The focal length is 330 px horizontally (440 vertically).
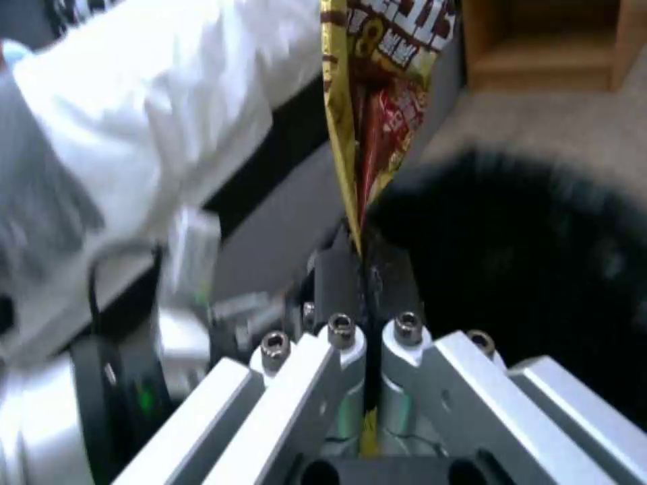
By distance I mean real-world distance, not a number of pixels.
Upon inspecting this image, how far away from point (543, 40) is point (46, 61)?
1241 mm

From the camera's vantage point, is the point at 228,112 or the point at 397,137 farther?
the point at 228,112

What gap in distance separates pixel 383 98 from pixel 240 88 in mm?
548

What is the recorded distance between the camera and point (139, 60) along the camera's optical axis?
0.518 metres

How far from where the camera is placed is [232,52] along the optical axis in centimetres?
59.2

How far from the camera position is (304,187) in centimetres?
80.9

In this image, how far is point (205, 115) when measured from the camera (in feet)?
1.906

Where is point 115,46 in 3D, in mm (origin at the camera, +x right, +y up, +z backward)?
(-327, 231, -509)

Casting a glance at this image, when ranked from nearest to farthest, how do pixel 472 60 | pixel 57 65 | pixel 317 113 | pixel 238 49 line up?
1. pixel 57 65
2. pixel 238 49
3. pixel 317 113
4. pixel 472 60

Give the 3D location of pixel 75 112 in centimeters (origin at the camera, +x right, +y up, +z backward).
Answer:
(-36.5, 14.4, -47.7)

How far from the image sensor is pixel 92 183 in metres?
0.491

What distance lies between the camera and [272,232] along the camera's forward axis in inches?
31.56

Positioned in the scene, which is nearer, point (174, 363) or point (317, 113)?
point (174, 363)

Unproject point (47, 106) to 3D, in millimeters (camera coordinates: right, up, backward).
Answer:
(-394, 146, -463)

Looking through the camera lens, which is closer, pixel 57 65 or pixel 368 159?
pixel 368 159

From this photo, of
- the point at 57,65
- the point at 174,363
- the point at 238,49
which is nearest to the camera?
the point at 174,363

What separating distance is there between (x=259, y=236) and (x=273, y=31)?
337 millimetres

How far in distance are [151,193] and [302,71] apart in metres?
0.374

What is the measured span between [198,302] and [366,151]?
15.2cm

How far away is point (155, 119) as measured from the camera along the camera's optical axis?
534 millimetres

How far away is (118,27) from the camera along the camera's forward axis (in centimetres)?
51.7

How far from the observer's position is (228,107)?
23.68 inches

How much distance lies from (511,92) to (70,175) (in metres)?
1.149
